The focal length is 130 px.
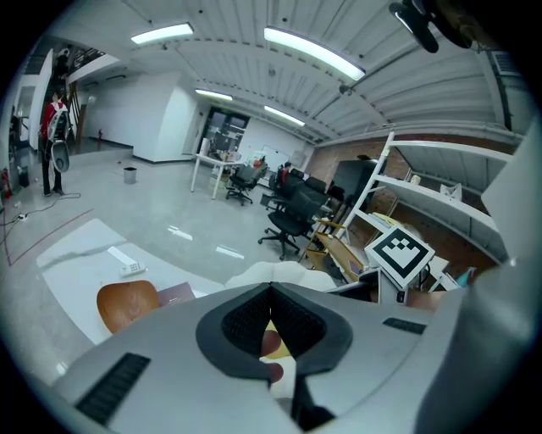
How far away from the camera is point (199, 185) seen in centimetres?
277.2

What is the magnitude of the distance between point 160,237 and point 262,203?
248.7cm

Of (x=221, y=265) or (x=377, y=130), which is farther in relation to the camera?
(x=377, y=130)

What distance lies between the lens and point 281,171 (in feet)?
11.913

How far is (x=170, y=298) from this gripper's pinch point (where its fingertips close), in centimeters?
53.8

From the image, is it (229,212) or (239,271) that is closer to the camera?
(239,271)

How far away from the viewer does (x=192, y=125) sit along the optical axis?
11.570ft

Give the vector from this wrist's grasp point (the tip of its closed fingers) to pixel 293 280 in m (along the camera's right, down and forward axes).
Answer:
(0.141, 0.330, 0.664)

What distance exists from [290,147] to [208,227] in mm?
4276

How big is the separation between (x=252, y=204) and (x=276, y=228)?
0.966 meters

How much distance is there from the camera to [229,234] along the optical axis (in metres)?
1.727

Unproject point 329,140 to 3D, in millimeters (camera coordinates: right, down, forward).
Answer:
(1997, -2755, 3732)

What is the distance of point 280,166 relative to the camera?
378.0 cm

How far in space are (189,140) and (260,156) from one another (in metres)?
3.319

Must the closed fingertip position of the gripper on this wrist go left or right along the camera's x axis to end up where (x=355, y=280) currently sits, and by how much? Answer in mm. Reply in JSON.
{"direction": "right", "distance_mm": 500}

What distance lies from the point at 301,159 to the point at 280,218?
12.223ft

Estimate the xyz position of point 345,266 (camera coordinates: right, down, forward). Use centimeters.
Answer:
(50.3, 30.2, 75.8)

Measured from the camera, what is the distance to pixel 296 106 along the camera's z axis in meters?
2.856

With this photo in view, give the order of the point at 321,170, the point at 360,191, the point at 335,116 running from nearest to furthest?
the point at 360,191 < the point at 335,116 < the point at 321,170

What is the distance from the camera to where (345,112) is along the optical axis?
7.010 feet

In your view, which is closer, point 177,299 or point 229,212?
point 177,299

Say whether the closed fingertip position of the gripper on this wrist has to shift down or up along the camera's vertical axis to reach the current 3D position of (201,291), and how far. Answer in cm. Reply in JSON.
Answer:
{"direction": "down", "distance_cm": 26.9}

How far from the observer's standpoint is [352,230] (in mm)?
1893

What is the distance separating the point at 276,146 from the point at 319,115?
1928mm

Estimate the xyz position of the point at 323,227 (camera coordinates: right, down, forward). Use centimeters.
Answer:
(98.4, 11.9, 229.4)

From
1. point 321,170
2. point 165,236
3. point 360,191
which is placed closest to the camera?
point 165,236

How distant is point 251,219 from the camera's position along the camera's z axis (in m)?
2.352
